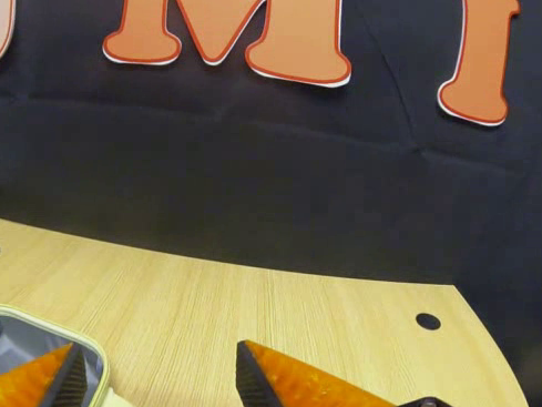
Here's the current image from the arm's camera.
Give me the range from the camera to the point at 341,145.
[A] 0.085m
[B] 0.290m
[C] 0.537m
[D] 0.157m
[C] 0.537m
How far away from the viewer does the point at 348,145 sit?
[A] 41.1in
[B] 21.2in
[B] 21.2in
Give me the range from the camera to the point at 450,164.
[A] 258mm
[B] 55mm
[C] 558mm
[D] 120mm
[C] 558mm
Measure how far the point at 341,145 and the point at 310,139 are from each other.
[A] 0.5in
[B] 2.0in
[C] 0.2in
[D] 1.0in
[B] 2.0in
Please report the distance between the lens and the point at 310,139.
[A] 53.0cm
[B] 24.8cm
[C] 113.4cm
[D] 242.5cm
[A] 53.0cm
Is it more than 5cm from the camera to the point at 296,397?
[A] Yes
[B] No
[A] Yes
